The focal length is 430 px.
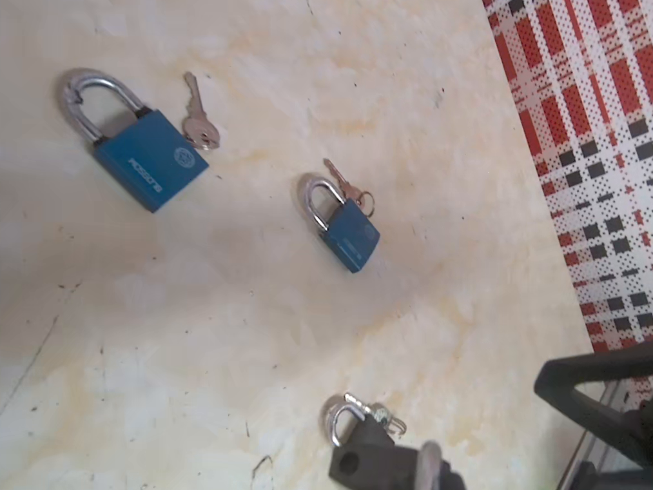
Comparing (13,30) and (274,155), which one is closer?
(13,30)

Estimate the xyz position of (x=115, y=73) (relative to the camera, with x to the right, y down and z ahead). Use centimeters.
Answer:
(-10.0, -8.0, 24.8)

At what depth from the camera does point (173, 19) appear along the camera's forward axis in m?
0.28

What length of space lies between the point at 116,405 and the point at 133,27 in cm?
17.9

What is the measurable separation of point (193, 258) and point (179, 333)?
3.6 cm

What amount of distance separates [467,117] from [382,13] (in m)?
0.14

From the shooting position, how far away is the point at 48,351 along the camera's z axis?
203 millimetres

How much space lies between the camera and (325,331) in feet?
0.93

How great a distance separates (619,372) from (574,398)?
0.064ft

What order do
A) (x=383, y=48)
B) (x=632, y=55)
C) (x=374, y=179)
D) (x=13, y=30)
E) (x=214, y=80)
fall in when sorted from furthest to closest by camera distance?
1. (x=632, y=55)
2. (x=383, y=48)
3. (x=374, y=179)
4. (x=214, y=80)
5. (x=13, y=30)

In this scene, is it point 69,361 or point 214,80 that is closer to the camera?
point 69,361

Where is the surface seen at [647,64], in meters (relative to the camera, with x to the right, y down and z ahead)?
(0.416, -0.221, 0.493)

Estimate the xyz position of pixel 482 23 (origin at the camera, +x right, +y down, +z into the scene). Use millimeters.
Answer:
(212, -279, 559)

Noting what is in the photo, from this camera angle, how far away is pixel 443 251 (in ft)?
1.25

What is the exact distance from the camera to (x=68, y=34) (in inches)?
9.42

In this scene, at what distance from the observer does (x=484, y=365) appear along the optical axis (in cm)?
38.0

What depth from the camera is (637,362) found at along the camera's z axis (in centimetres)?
14.1

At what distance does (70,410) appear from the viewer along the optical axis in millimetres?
202

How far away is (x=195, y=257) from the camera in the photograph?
24.8 centimetres

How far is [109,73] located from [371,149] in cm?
17.9

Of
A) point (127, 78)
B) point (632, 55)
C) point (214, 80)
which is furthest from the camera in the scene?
point (632, 55)

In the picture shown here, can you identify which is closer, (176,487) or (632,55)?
(176,487)

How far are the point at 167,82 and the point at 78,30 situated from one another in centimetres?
4.0
